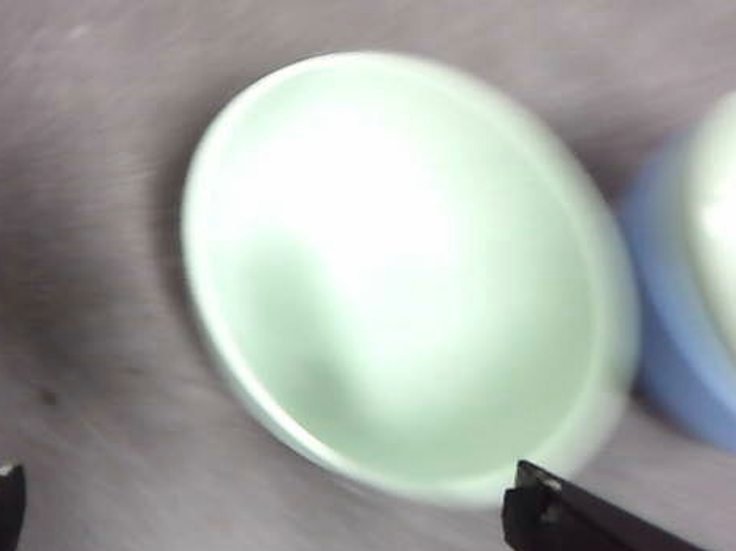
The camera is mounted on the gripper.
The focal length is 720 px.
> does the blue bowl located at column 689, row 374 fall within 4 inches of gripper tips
No.
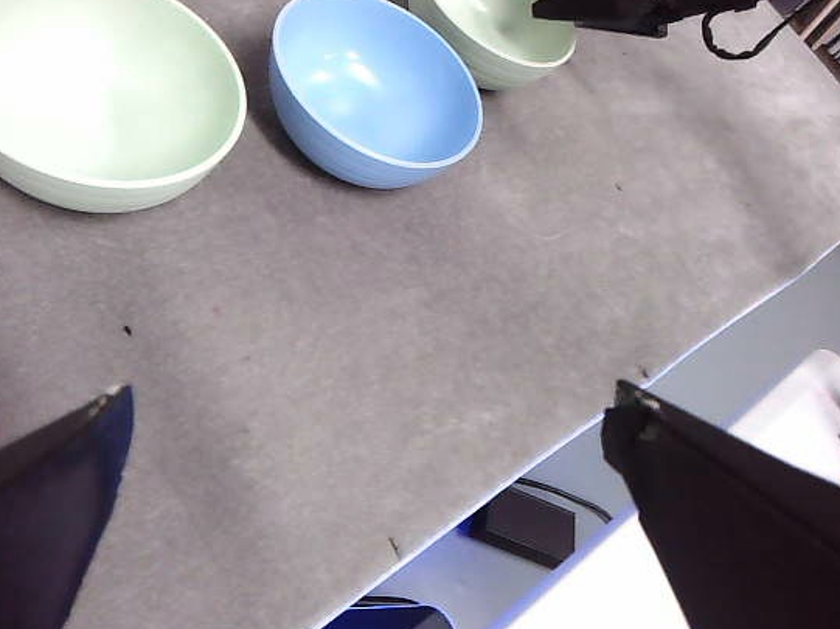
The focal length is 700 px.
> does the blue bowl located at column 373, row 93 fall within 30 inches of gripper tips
Yes.
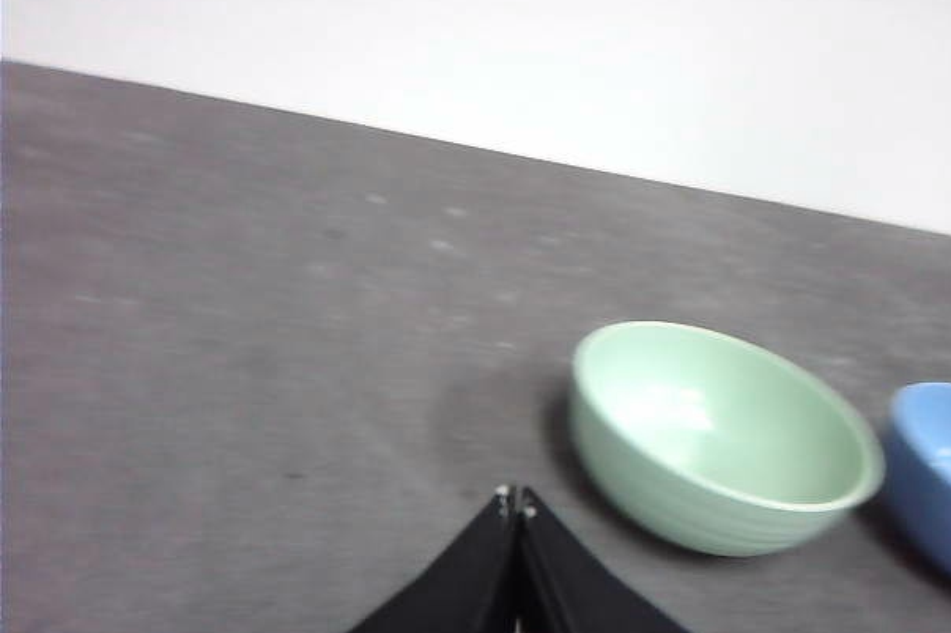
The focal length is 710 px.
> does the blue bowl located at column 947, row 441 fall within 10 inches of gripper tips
No.
